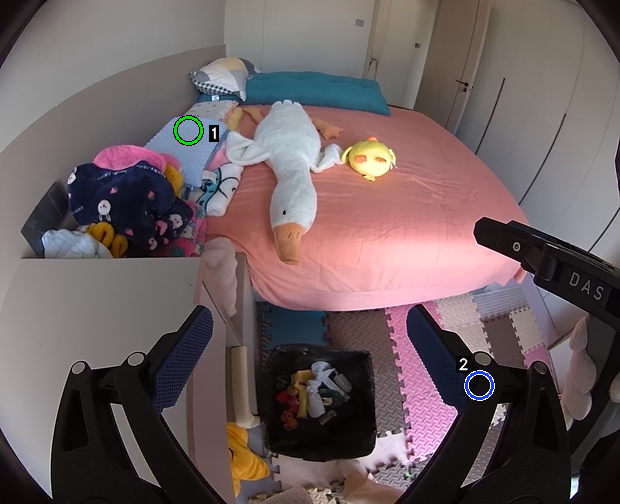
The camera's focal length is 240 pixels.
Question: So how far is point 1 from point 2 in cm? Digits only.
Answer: 99.6

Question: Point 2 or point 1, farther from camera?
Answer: point 1

